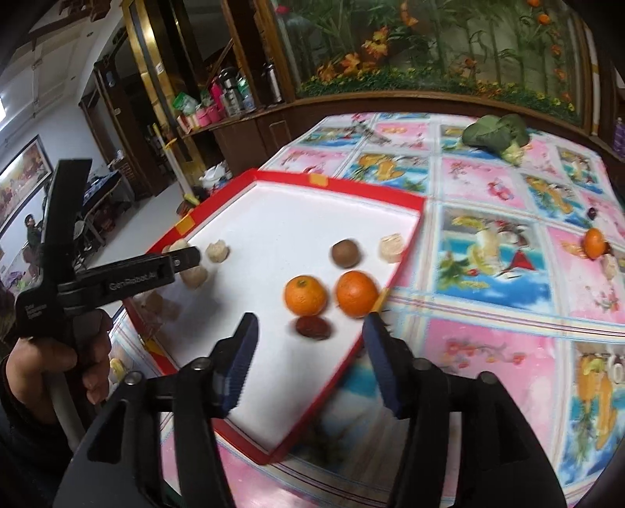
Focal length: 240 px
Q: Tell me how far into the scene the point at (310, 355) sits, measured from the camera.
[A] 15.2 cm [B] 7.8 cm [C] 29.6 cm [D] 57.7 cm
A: [A]
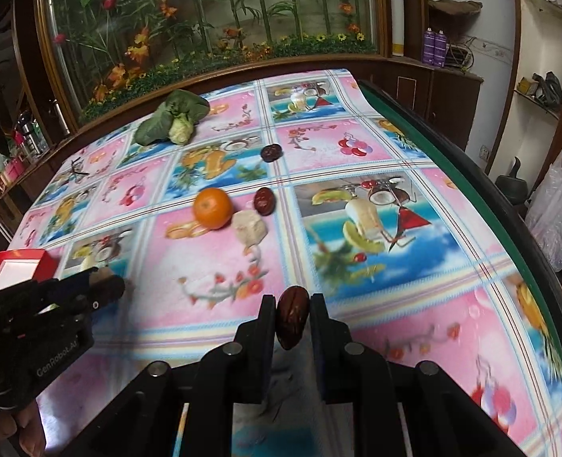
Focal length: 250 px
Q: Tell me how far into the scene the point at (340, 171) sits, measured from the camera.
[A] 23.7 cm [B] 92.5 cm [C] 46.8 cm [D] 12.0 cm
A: [A]
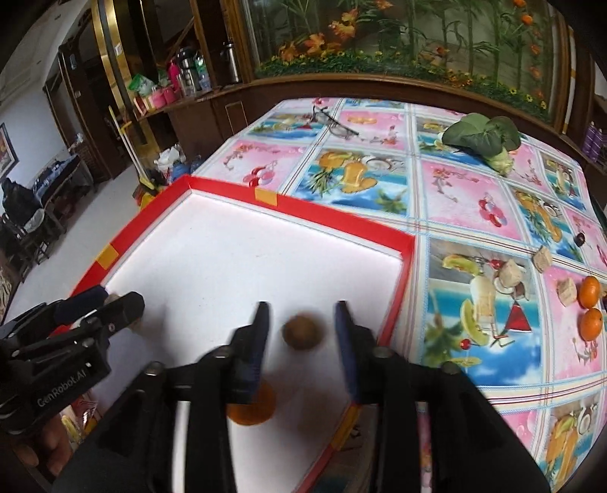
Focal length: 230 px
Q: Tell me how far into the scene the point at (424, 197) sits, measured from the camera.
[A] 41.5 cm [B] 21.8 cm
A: [B]
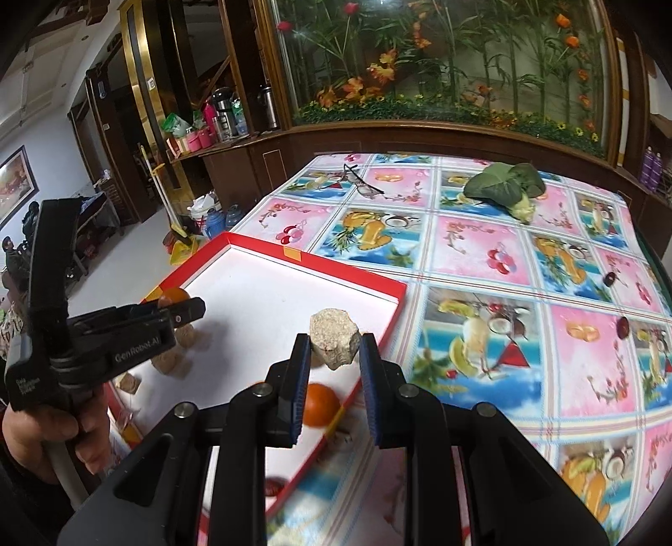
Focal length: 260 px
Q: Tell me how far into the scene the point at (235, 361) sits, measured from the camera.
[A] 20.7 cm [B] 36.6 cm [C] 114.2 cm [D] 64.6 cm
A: [A]
